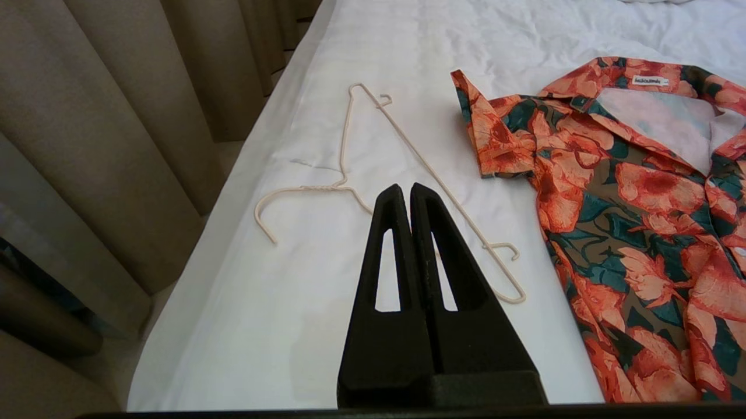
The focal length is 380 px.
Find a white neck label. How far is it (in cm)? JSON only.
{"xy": [643, 80], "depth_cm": 62.7}
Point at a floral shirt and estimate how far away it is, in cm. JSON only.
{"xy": [641, 202], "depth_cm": 45.1}
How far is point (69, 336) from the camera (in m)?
0.73
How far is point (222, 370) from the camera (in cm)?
28.5
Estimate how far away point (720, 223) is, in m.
0.43
